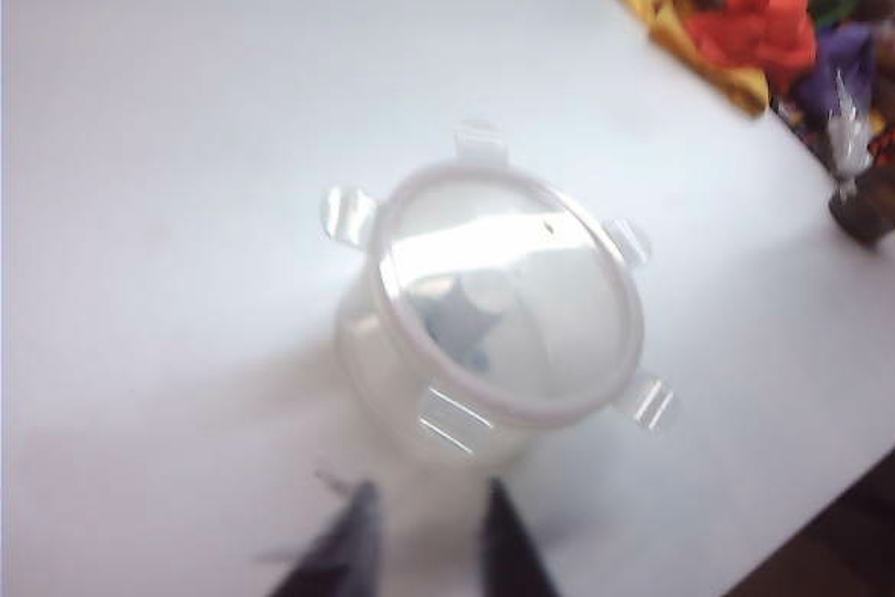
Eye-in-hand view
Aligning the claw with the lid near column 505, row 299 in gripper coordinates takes 8 millimeters to the right and 140 millimeters down.
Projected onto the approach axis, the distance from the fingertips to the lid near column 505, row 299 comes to 253 millimeters.
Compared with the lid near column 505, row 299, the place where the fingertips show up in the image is lower.
